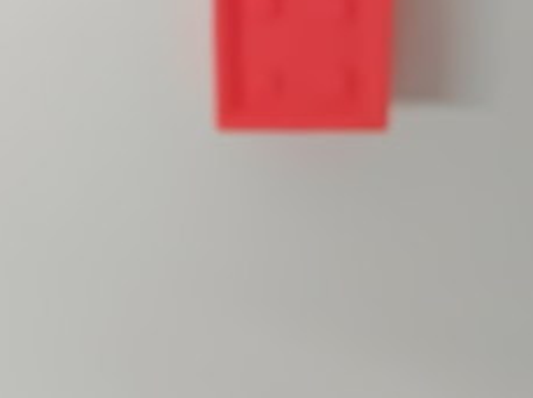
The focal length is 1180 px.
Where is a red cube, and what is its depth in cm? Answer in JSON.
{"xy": [303, 5], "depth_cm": 35.5}
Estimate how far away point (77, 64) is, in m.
0.41
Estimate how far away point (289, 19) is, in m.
0.35
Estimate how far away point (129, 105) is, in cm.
40.9
